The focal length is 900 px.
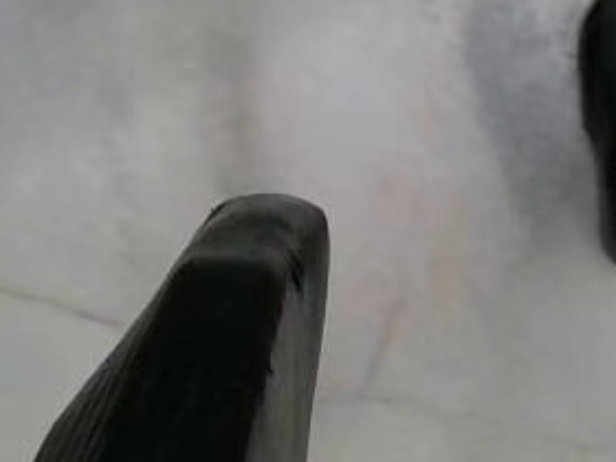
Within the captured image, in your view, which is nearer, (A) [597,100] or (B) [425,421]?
(A) [597,100]

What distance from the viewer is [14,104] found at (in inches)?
27.02

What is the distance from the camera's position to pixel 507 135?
1.987 feet

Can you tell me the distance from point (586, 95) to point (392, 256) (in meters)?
0.177

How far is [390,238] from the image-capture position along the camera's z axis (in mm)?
638

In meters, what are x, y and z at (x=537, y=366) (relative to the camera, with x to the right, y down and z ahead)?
(0.164, 0.097, 0.630)

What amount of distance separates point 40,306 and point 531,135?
38.9 centimetres

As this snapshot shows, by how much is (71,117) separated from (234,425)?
64.5 cm

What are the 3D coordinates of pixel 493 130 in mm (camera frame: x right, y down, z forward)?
(128, -69, 607)

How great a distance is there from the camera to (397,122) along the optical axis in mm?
622

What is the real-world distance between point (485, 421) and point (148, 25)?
374 millimetres

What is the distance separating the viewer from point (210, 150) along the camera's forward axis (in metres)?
0.657

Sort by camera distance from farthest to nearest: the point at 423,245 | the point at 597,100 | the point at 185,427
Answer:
the point at 423,245 > the point at 597,100 > the point at 185,427

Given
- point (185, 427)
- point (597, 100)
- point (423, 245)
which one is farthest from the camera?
point (423, 245)

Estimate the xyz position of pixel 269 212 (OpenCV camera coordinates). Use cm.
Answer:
(-0.4, -0.2, 9.3)

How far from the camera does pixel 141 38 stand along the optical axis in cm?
65.4

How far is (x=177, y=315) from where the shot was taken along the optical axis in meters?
0.071

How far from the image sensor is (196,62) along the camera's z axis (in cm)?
64.7

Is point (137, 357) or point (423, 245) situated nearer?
point (137, 357)

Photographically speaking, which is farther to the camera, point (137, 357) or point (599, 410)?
point (599, 410)

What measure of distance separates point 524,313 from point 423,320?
7.3 centimetres

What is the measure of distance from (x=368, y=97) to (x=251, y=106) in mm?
84

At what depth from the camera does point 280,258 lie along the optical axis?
0.080 meters
